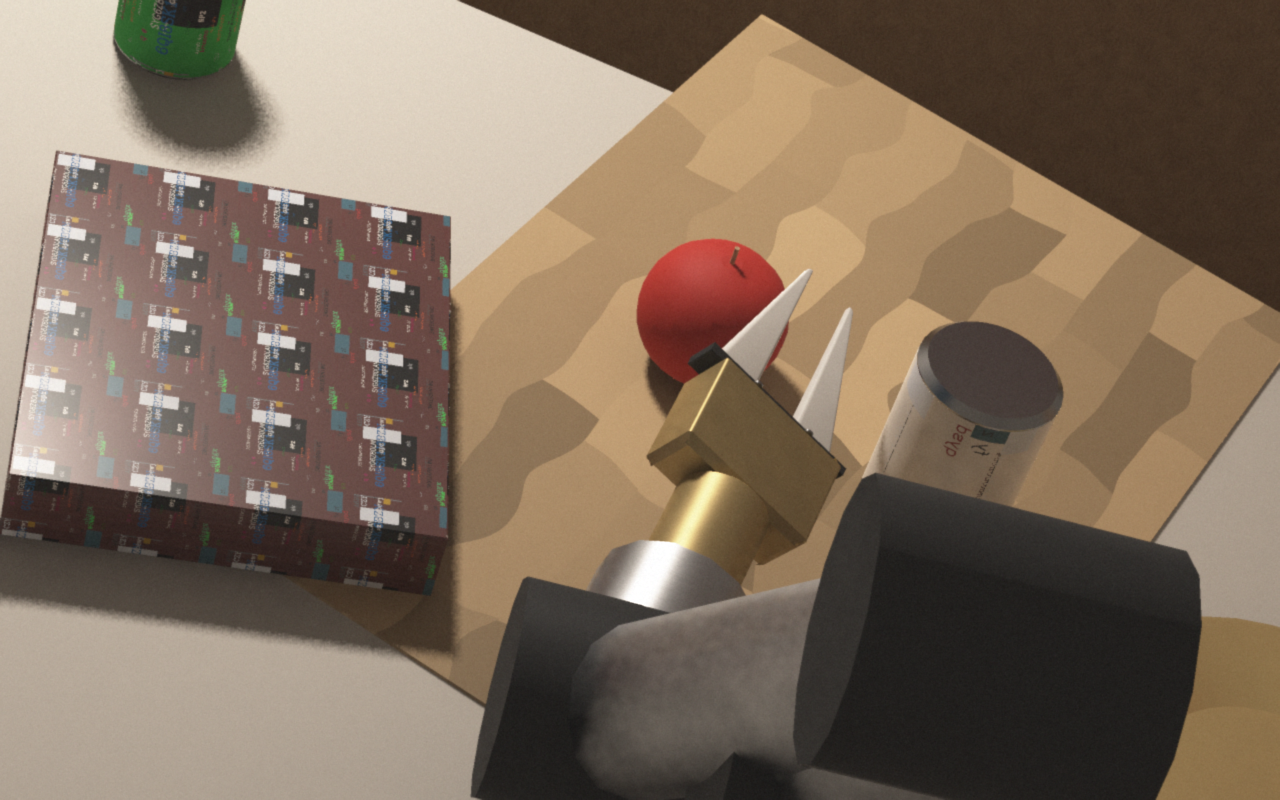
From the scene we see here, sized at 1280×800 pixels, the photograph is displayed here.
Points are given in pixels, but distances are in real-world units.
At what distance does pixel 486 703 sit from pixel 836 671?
0.414 metres

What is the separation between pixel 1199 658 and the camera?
5.134ft

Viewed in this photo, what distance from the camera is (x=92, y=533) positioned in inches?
56.71

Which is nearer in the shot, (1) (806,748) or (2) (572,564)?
(1) (806,748)

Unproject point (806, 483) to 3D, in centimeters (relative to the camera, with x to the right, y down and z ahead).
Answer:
(7.7, 3.8, 145.6)

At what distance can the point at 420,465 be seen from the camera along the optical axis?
4.857ft

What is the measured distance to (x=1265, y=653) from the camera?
1577mm

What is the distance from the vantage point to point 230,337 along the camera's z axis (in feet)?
4.951

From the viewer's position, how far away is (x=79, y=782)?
4.446 ft

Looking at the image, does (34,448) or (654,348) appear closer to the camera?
(34,448)

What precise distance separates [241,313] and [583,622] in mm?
298

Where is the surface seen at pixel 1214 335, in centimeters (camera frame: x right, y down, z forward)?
(32.0, -3.6, 176.6)

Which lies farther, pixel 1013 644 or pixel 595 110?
pixel 595 110

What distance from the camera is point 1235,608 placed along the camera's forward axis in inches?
63.59

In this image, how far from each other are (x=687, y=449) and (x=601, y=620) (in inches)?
5.16

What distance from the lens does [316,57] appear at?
5.718 ft

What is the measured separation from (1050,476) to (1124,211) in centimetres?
51.5
